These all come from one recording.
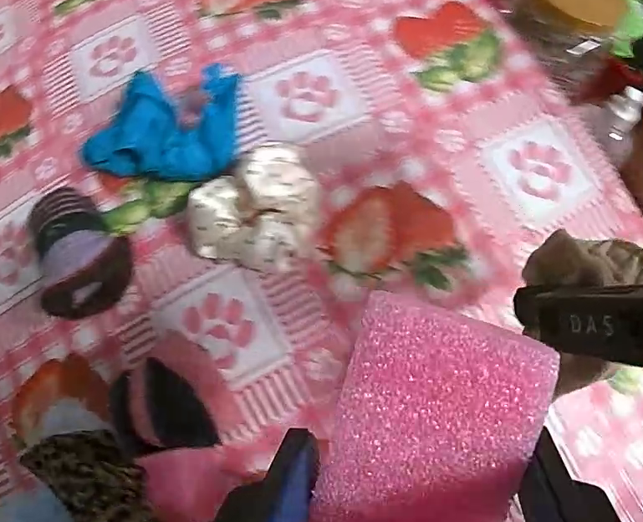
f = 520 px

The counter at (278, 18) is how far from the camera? ~382 millimeters
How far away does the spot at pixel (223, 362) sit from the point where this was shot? ~299 millimeters
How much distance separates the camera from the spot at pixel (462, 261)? ~315 millimeters
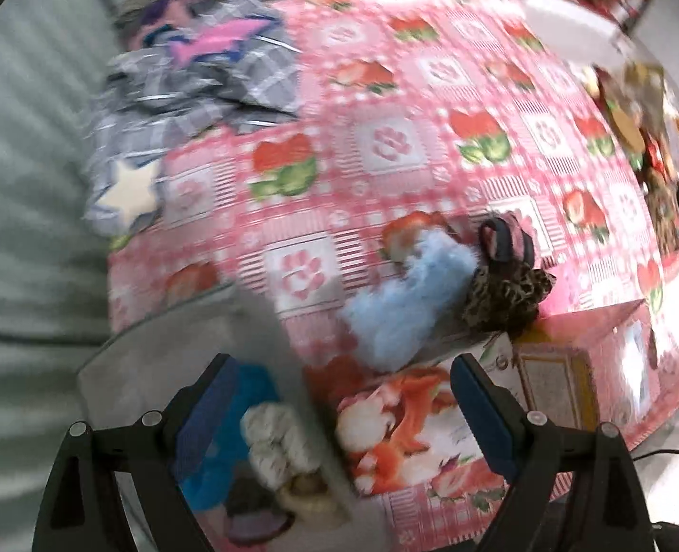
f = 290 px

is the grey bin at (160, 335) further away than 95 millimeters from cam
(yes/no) yes
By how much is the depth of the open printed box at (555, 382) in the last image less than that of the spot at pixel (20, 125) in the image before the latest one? 215 millimeters
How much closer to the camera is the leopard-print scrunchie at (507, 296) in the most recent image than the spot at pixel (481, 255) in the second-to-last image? 108 millimeters
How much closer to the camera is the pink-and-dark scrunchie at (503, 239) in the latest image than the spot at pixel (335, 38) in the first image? 148 millimeters
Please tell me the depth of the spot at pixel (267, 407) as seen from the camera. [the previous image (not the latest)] ~290 millimeters
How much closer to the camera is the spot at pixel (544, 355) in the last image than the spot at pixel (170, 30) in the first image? 227 millimeters
